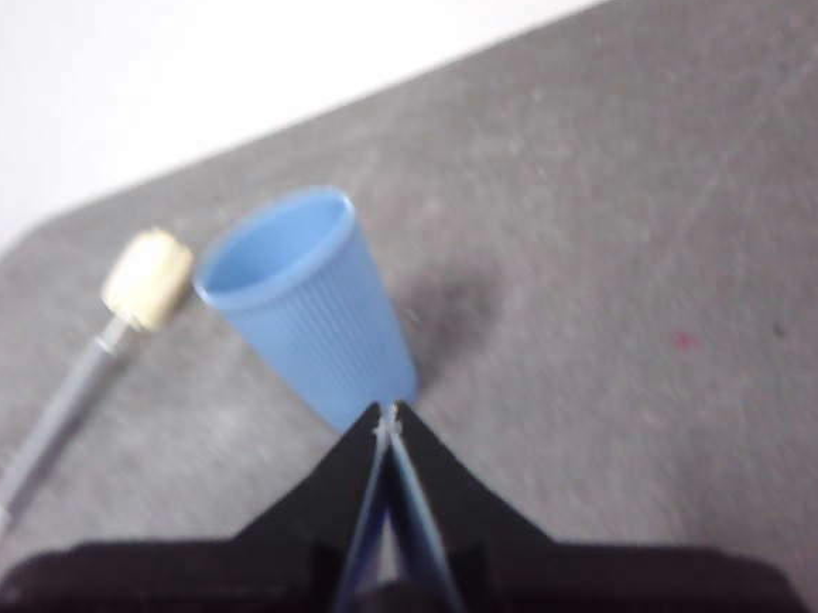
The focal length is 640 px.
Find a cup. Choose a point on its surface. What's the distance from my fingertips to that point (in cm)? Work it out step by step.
Where the fingertips would meet: at (387, 418), depth ≈ 13.4 cm
Cup: at (290, 277), depth ≈ 27.0 cm
Forward = object depth - fingertip depth = 27.0 - 13.4 = 13.6 cm
Right of the fingertips ≈ -4.2 cm
Down from the fingertips ≈ -3.4 cm
Total distance = √(forward² + right² + down²) = √(13.6² + (-4.2)² + (-3.4)²) = 14.6 cm
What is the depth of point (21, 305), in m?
0.733
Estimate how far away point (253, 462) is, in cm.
35.7
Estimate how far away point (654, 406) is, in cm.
27.2
